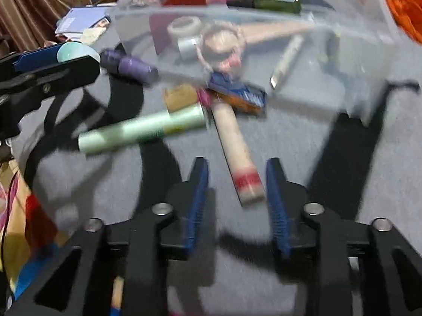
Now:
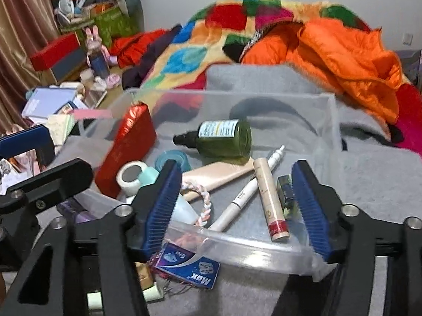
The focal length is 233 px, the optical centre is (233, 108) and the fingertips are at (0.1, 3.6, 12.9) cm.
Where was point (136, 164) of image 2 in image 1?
[189, 18]
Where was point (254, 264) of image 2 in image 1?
[301, 95]
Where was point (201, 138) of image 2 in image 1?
[260, 0]
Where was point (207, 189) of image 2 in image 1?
[258, 40]
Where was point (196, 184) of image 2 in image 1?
[249, 34]
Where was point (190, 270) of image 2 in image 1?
[240, 89]
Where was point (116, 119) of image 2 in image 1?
out of view
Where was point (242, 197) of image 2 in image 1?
[292, 50]
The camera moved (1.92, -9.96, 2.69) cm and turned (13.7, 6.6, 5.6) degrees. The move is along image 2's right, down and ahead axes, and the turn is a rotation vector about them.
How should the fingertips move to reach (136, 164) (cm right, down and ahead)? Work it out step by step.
In image 1: (189, 18)
Lens distortion: too large to triangulate
Depth by eye ≈ 23.8 cm
Right of the camera ≈ -10.8 cm
Down from the camera ≈ 6.2 cm
From the fingertips = (right, down, depth) − fingertips = (-10.8, 6.2, 23.8) − (0.1, 3.6, 12.9) = (-10.9, 2.6, 10.9) cm
Between the fingers? no
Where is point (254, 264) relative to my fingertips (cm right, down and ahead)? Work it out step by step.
In image 1: (301, 95)
Lens distortion: too large to triangulate
Depth by eye ≈ 15.5 cm
Right of the camera ≈ 1.7 cm
Down from the camera ≈ 12.5 cm
From the fingertips = (right, down, depth) − fingertips = (1.7, 12.5, 15.5) − (0.1, 3.6, 12.9) = (1.6, 8.9, 2.6) cm
Between the fingers? no
